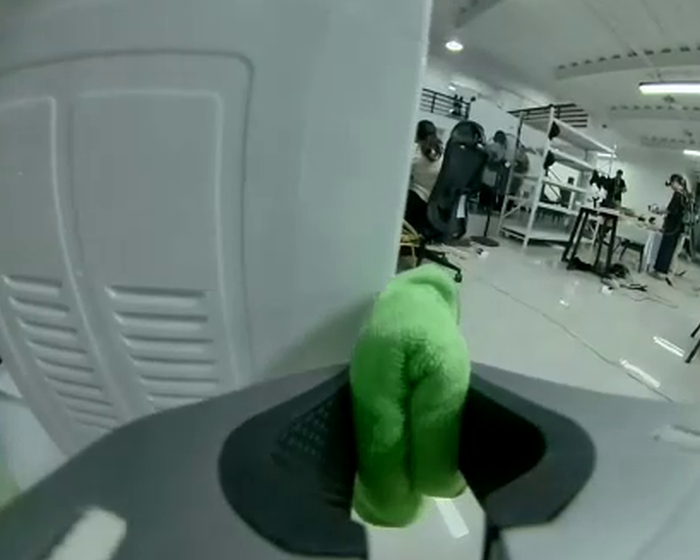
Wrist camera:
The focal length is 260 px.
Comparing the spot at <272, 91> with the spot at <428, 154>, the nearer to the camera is the spot at <272, 91>.
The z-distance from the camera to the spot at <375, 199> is 0.11 m.
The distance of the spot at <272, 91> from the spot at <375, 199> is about 0.06 m.
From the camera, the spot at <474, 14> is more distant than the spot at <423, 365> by 1.70 m.
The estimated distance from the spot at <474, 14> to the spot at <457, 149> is 2.35 m.
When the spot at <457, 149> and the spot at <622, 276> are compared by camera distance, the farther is the spot at <622, 276>.
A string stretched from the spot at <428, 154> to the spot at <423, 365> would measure 1.75 m.
